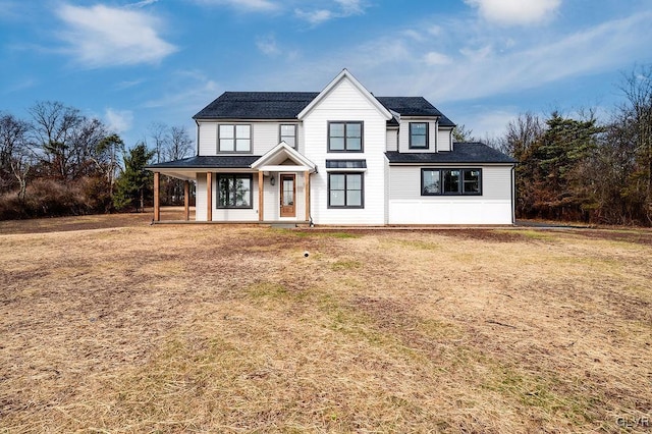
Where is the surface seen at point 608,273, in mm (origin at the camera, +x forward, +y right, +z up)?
(6902, 6383, -1277)

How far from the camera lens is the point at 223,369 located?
9.47 ft

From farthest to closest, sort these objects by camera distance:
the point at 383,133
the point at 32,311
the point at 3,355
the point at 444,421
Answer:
the point at 383,133 → the point at 32,311 → the point at 3,355 → the point at 444,421

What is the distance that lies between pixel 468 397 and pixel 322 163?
15.9 metres

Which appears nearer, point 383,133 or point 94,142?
point 383,133

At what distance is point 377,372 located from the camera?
2.86 meters

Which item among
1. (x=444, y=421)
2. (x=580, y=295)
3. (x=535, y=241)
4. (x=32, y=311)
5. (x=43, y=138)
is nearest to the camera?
(x=444, y=421)

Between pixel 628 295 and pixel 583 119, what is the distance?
32095 mm

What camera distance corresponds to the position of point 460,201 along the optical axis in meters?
17.6

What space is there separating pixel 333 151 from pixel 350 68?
4.85 meters

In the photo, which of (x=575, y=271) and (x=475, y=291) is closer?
(x=475, y=291)

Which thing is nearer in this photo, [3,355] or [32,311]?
[3,355]

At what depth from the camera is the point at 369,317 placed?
4.27 m

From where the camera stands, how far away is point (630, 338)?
3.67 metres

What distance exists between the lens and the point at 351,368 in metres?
2.92

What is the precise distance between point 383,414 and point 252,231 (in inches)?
491

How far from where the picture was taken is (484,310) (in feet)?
15.1

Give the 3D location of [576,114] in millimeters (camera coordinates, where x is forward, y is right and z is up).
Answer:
(29578, 24199, 9906)

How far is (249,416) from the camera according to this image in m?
2.24

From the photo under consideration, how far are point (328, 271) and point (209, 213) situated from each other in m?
12.4

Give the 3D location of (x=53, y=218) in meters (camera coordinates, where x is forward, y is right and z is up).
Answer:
(24.14, -21.52, -0.12)

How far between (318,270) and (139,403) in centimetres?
481

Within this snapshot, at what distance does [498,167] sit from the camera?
17.5m
